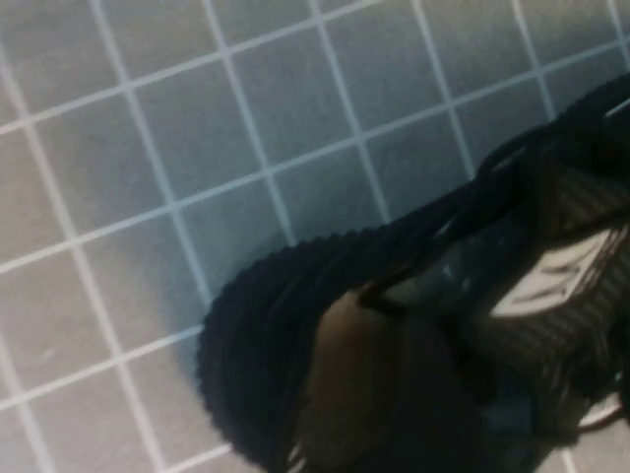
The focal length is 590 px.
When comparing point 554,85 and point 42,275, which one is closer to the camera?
point 42,275

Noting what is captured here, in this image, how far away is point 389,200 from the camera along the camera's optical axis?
0.24 m

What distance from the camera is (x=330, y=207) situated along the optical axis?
236 mm

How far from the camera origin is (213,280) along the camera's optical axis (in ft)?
0.76

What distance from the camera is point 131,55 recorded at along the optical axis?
0.23 metres

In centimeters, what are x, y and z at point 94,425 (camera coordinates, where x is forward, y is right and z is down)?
(22.8, -8.1, 6.9)

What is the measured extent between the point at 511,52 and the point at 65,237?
0.19 metres

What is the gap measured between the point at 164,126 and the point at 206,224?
4.1 cm

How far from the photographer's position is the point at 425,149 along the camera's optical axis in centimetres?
24.0

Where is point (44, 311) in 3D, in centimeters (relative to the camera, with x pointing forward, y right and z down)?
(22.5, -9.9, 2.6)

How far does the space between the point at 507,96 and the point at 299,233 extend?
102mm

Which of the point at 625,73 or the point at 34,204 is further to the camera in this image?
the point at 625,73

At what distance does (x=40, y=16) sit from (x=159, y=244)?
9.6cm

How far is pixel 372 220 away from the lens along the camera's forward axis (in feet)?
0.78

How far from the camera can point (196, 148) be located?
0.23 m

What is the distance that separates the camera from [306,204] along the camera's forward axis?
23.5cm

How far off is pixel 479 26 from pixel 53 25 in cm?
16.6

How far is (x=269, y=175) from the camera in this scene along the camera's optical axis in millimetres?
234

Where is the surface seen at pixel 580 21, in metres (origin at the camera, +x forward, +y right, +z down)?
(0.245, 0.112, -0.091)

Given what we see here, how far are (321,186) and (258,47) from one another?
2.33 inches

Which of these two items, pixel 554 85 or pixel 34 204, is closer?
pixel 34 204
